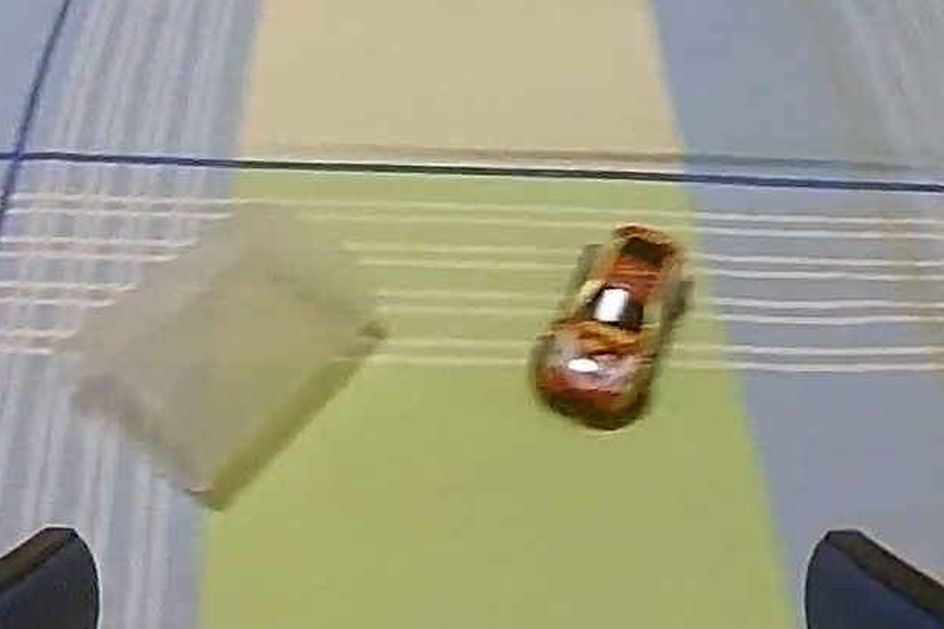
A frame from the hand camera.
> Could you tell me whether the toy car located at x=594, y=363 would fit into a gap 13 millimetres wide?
no
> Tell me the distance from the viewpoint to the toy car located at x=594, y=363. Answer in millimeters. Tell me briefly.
Looks like 303 millimetres.
